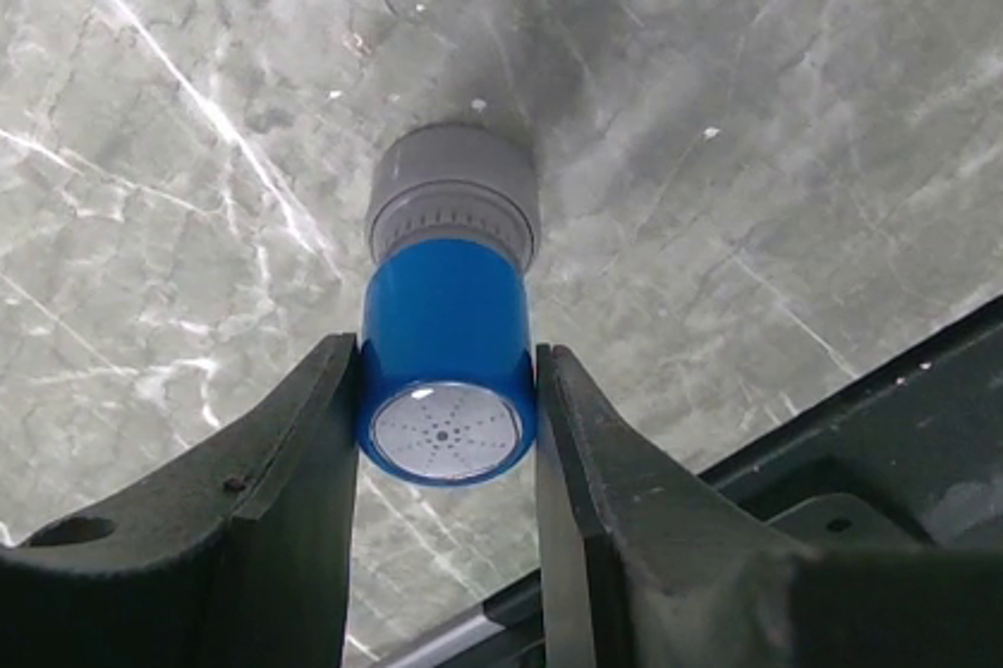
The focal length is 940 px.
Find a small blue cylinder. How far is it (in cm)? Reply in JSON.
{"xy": [451, 401], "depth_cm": 13.5}
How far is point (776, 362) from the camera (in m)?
0.220
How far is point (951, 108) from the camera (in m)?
0.175
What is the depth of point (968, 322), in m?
0.213
